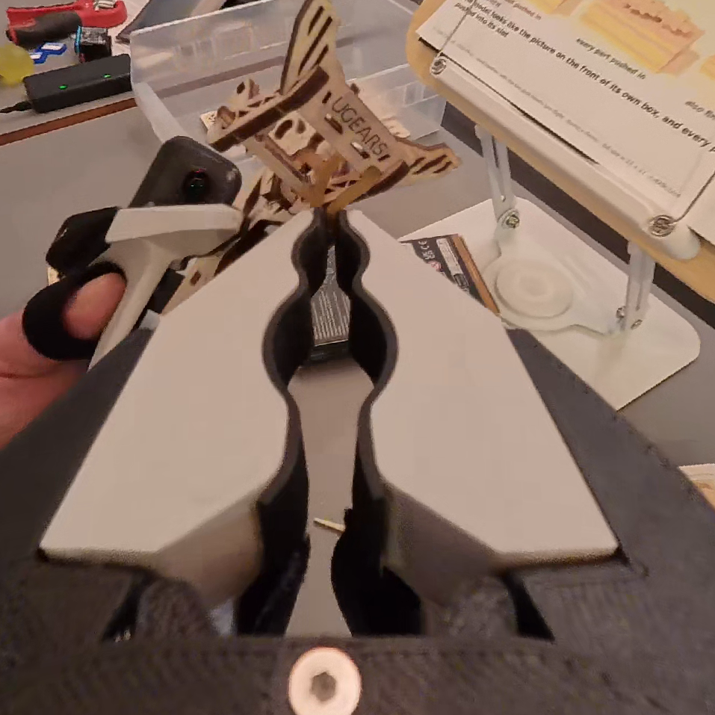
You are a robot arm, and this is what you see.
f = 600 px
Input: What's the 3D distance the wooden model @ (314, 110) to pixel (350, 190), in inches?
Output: ~0.9 in
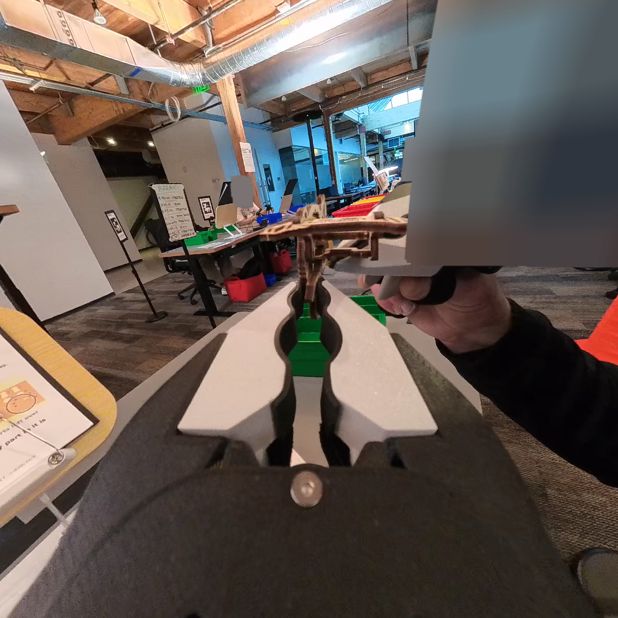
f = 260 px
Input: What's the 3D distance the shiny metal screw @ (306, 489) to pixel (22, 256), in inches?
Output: ~195.1 in
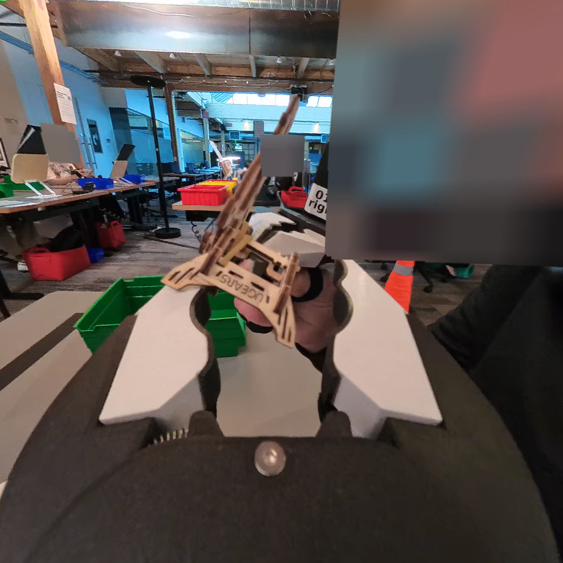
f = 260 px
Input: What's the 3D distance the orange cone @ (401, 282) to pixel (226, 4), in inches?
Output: ~139.8 in
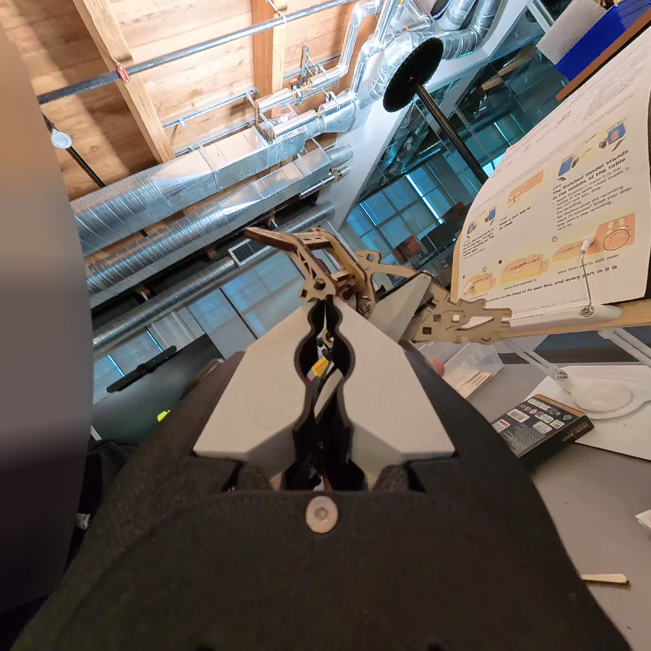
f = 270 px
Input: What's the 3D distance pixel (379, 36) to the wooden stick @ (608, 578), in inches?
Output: ~144.3 in
